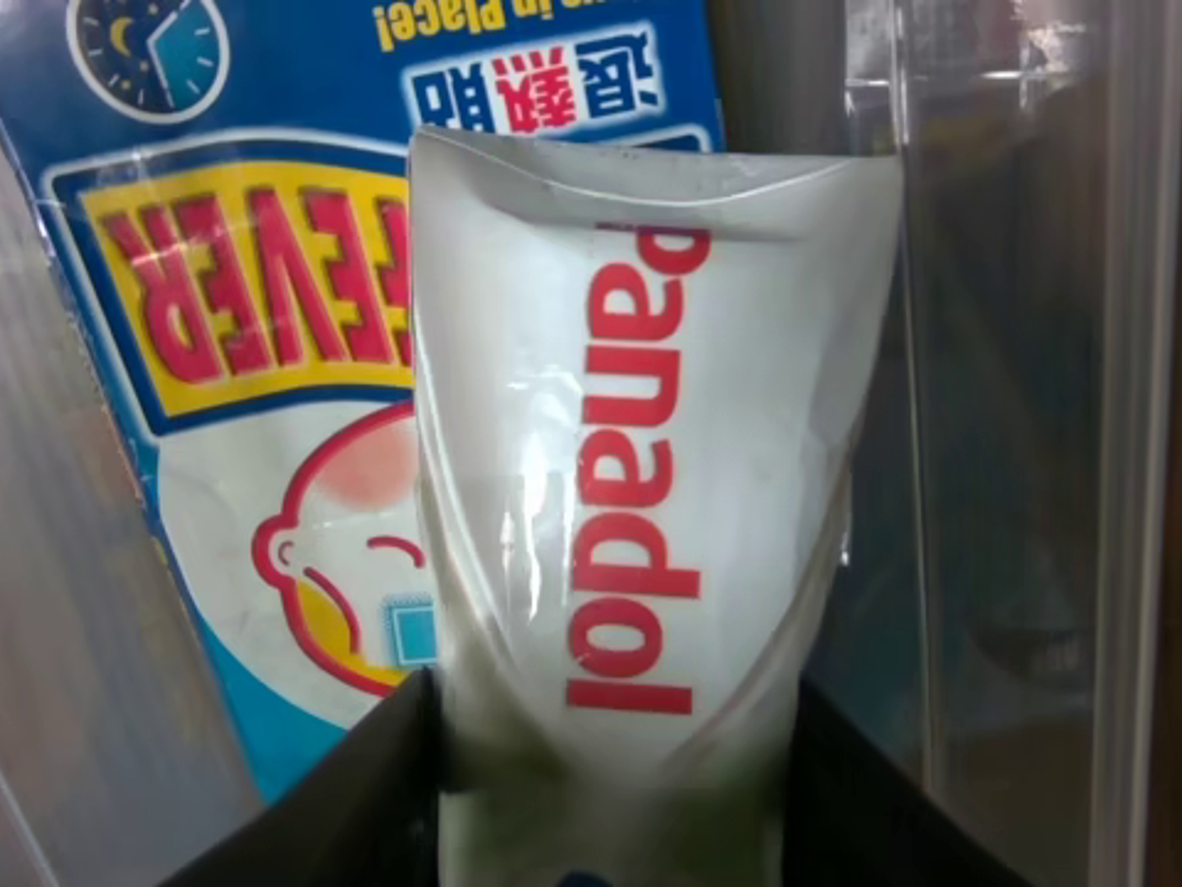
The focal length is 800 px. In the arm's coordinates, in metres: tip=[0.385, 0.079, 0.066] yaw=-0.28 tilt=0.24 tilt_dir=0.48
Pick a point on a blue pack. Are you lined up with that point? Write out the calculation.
Blue pack: at (205, 119)
Where the gripper would land: (604, 733)
Offset right in the picture: about -0.050 m
Offset up in the picture: about 0.073 m
Picture right, in the arm's axes = (cos(yaw), sin(yaw)) = (cos(-0.28), sin(-0.28)) = (0.961, -0.276)
Picture up, in the arm's axes = (-sin(yaw), cos(yaw)) = (0.276, 0.961)
Move = offset right * picture right + offset up * picture up = -0.050 * (0.961, -0.276) + 0.073 * (0.276, 0.961) = (-0.028, 0.084) m
Target = tip + move = (0.385, 0.079) + (-0.028, 0.084) = (0.357, 0.163) m
Length of the move = sqrt((-0.028)^2 + 0.084^2) = 0.089 m
Lined up (within 0.02 m)? 0.089 >= 0.02, so no
